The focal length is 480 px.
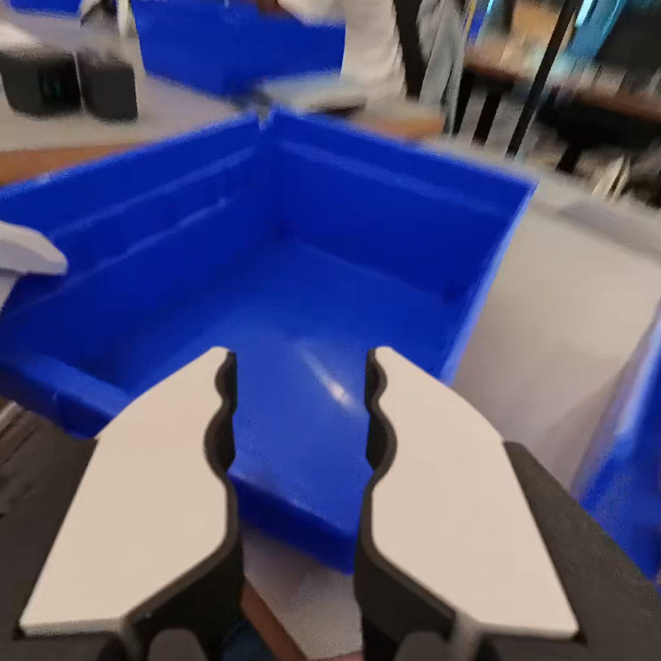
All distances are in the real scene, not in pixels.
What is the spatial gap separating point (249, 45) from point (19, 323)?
25.68 inches

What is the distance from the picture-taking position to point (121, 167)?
0.267 meters

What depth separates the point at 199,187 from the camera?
32.8cm

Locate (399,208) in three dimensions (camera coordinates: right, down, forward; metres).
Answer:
(0.052, -0.092, 0.387)

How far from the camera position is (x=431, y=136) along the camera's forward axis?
35.70 inches

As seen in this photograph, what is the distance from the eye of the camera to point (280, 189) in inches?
16.58

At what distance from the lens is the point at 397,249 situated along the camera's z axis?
1.319ft

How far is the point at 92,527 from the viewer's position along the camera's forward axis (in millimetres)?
69

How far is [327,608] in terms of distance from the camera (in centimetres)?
18.3

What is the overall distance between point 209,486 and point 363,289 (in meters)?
0.324

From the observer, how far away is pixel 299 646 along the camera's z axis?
0.169m

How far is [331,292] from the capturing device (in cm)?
38.0

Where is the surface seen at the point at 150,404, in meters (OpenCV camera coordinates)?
(-0.039, 0.016, 0.098)

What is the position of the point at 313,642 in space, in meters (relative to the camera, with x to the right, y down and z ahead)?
(-0.007, 0.121, 0.171)
